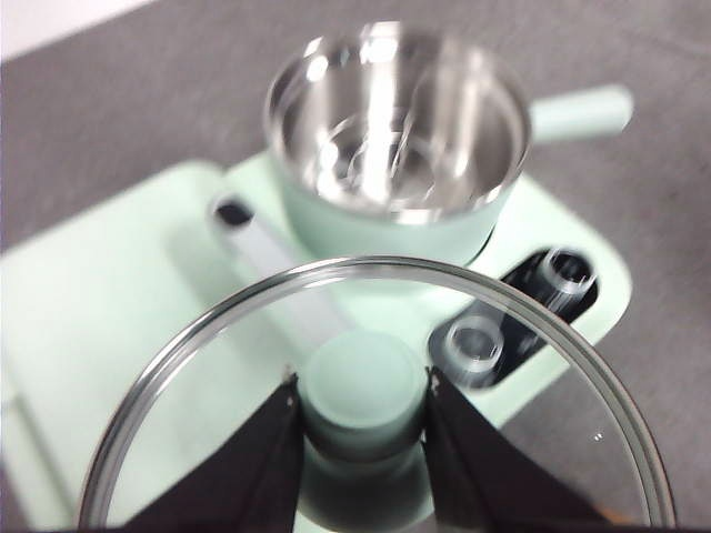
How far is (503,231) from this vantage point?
1.176 ft

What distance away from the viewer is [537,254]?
0.347 meters

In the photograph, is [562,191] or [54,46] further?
[54,46]

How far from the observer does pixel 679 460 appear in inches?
13.28

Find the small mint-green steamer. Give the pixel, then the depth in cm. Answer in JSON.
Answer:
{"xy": [397, 136], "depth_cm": 35.7}

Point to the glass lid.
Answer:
(378, 389)

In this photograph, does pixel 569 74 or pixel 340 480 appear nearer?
pixel 340 480

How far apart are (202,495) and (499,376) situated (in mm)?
252

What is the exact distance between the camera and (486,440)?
86 mm

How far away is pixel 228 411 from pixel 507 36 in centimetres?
49.3

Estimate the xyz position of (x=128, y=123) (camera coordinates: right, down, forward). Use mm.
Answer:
(-221, -134, 475)

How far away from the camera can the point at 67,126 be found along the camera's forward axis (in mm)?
472

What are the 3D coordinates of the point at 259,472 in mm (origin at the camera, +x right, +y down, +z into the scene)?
(-16, 32, 80)

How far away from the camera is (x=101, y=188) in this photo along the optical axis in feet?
1.432

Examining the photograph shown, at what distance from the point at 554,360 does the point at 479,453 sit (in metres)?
0.250

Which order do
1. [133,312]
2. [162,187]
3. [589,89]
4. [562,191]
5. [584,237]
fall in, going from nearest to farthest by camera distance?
[133,312]
[162,187]
[584,237]
[562,191]
[589,89]

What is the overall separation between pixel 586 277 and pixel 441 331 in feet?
0.324

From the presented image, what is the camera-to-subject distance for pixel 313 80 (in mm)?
320

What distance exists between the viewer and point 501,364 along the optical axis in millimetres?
301
